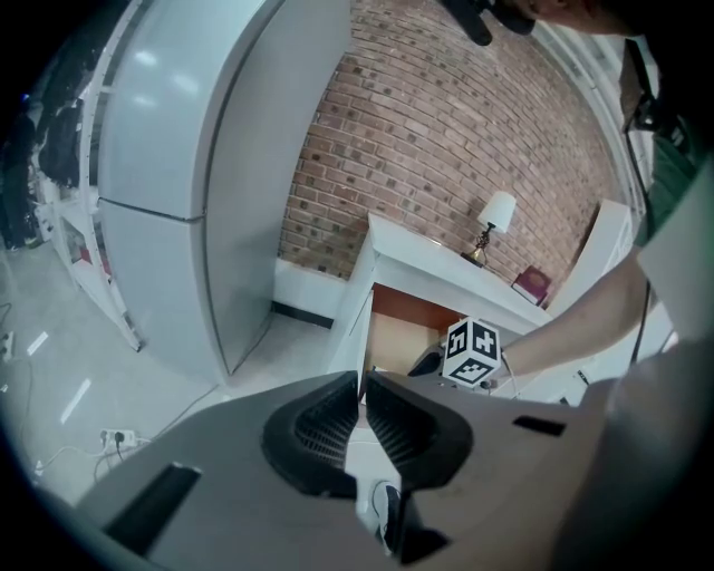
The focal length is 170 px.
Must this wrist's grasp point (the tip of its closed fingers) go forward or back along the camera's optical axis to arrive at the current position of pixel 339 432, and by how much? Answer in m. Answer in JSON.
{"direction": "back", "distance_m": 0.031}

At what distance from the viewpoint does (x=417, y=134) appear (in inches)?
23.10

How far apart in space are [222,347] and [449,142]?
4.178ft

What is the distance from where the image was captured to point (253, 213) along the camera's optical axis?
0.45m

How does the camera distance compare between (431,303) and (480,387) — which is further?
(431,303)

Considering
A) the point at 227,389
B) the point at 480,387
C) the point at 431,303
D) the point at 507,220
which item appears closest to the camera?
the point at 480,387

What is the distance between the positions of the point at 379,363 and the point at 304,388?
37.3 centimetres

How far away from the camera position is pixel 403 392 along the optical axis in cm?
7.2

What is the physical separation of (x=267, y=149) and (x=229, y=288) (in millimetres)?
428

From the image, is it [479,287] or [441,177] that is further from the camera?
[441,177]

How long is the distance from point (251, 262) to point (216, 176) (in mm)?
357

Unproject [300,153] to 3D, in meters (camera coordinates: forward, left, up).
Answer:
(0.633, 0.272, 0.614)

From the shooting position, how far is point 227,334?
48.4 centimetres

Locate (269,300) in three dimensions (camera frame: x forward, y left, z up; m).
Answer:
(0.914, 0.529, -0.088)

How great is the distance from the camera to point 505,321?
40.6cm

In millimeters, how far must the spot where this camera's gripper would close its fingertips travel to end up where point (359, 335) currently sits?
238

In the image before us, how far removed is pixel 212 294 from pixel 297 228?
0.56 m

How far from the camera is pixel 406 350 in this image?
0.45 m

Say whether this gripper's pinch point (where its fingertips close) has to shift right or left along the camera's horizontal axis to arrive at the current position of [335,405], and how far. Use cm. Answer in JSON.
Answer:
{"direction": "left", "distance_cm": 2.1}

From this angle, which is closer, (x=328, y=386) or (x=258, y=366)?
(x=328, y=386)

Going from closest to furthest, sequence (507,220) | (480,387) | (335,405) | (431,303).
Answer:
(335,405)
(480,387)
(431,303)
(507,220)

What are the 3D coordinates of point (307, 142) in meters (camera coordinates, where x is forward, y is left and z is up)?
(0.609, 0.238, 0.657)

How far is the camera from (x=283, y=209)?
2.250 ft

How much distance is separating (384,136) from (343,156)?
20.9cm

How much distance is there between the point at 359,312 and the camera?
40.2 centimetres

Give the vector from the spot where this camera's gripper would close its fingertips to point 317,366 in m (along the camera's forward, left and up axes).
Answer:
(0.710, 0.229, -0.373)

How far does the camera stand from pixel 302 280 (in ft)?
3.04
